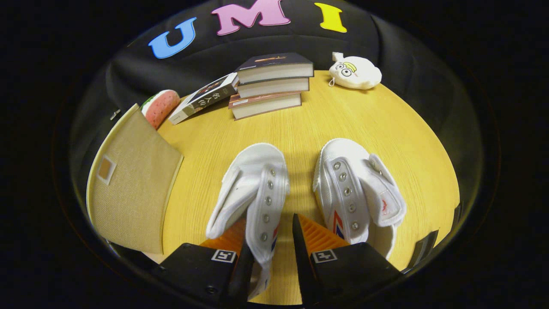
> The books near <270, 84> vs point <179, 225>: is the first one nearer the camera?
No
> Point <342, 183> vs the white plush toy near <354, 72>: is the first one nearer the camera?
Yes
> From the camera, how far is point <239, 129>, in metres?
That's 0.297 metres.
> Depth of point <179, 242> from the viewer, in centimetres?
Its depth is about 15.9 centimetres.
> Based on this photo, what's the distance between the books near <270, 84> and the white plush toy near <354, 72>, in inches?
Close to 10.1 inches.
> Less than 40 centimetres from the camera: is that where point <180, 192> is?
Yes
